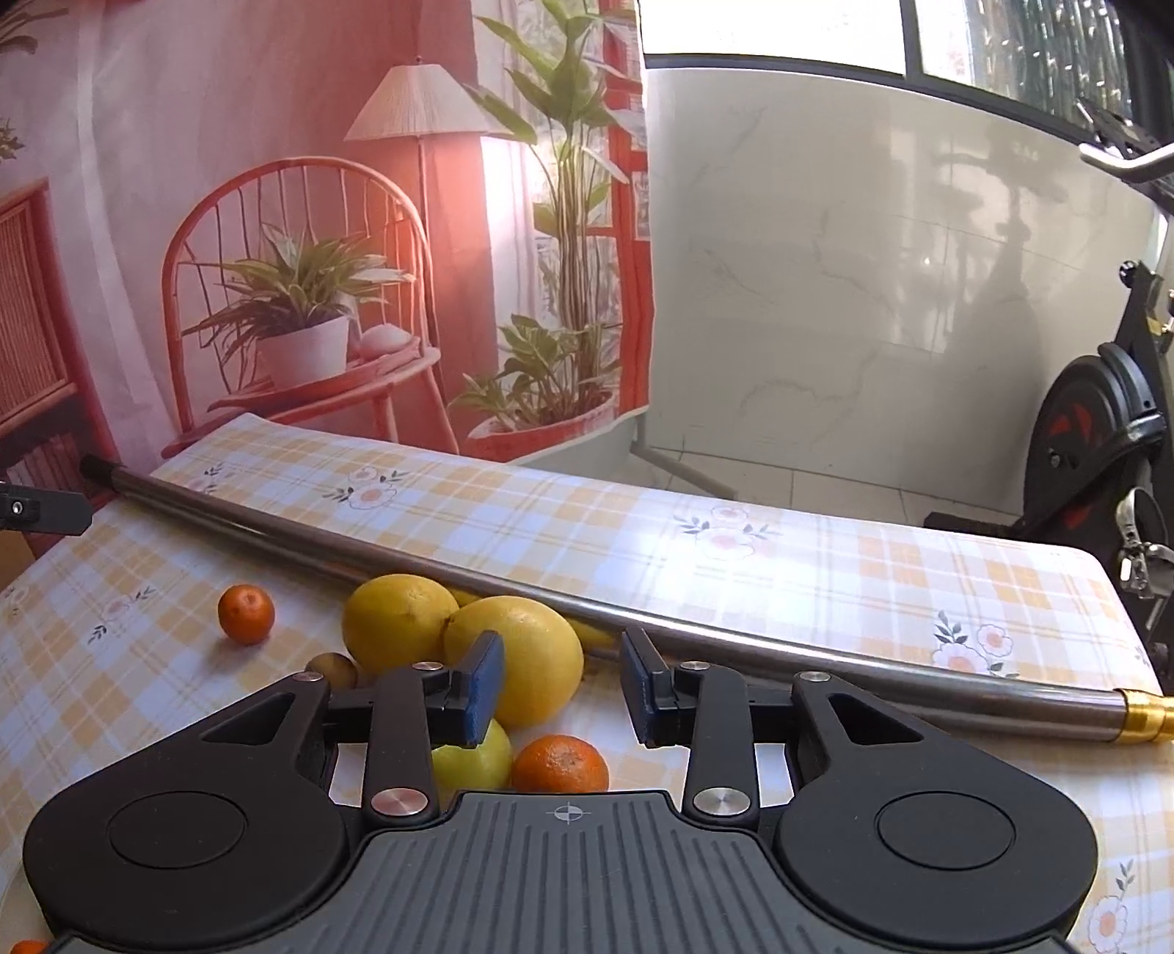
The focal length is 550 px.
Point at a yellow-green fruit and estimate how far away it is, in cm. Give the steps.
Location: (544, 654)
Edge pixels: (473, 602), (563, 706)
Size in pixels = sqrt((563 - 473)^2 + (706 - 602)^2) = 138 px
Actual size ≈ 5.9 cm
Distance = focal length * actual size / size in pixels = 550 * 5.9 / 138 = 23.5 cm
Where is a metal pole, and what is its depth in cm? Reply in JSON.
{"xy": [955, 700], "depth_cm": 19.6}
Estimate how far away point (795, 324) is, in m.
1.122
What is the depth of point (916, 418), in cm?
111.5
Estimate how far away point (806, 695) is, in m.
0.080
